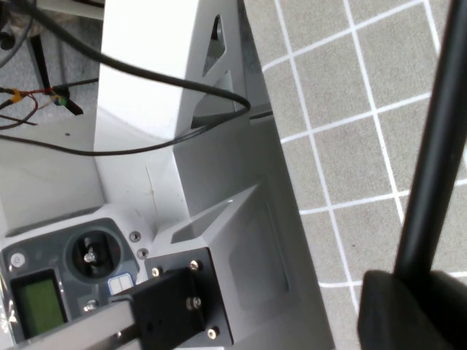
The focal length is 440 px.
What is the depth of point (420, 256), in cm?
9.9
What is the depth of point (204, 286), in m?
0.309
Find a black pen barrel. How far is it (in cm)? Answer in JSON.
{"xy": [436, 160], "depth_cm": 8.9}
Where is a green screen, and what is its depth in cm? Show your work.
Location: (39, 302)
Endpoints: (22, 312), (59, 302)
Size in pixels = sqrt((59 - 22)^2 + (312 - 302)^2) = 38 px
Actual size ≈ 3.6 cm
Distance = focal length * actual size / size in pixels = 440 * 3.6 / 38 = 41.7 cm
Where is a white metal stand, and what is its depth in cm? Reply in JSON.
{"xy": [197, 168], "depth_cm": 47.2}
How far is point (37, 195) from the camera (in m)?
0.486
